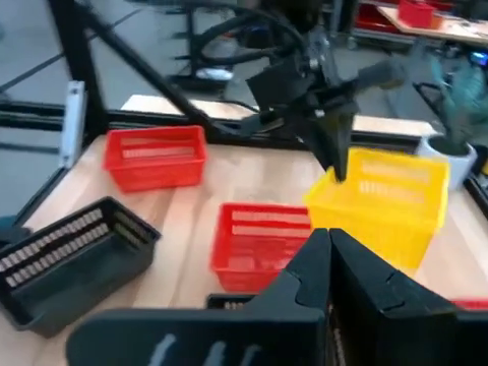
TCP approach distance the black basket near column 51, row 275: 229 mm
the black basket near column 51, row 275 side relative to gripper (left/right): left
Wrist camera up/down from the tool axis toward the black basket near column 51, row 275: down
